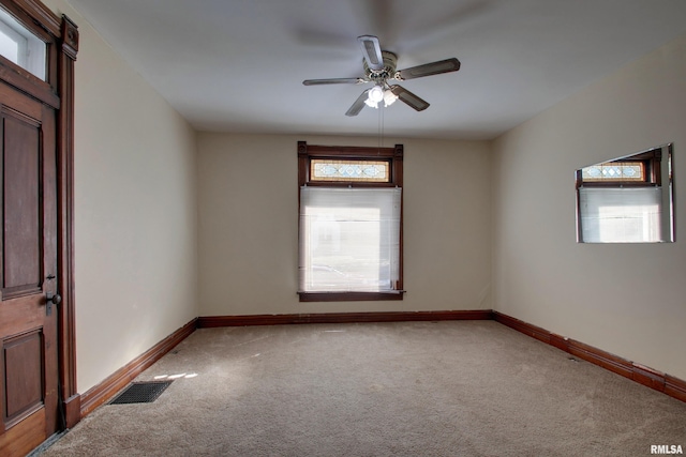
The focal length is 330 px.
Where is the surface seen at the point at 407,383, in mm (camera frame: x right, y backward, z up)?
(531, -2703, -1274)

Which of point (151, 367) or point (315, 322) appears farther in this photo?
point (315, 322)

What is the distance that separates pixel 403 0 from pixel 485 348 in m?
3.34

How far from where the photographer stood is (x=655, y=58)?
8.52 feet

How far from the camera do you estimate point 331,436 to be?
199cm

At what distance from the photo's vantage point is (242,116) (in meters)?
3.96

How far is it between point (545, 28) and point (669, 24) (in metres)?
0.82

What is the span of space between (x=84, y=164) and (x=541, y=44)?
3438mm

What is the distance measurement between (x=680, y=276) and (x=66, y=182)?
432cm

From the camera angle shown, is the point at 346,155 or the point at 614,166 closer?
the point at 614,166

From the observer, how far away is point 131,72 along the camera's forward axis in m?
2.84

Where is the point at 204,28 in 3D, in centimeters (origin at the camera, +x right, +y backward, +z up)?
(-98, -232, 141)

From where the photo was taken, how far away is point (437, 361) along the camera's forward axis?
3201 mm

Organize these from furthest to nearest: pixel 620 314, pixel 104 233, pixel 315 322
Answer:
1. pixel 315 322
2. pixel 620 314
3. pixel 104 233

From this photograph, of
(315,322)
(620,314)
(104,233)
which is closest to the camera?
(104,233)

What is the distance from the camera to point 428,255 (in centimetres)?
484

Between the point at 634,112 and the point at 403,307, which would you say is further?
the point at 403,307

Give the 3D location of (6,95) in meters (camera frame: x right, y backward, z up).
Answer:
(-1.74, -1.71, 0.69)

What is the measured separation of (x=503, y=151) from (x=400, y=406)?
381cm

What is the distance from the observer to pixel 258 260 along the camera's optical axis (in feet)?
15.1

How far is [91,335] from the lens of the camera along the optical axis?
2.32 m

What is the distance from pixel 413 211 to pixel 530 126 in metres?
1.80

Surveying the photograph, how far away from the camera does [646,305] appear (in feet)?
8.77
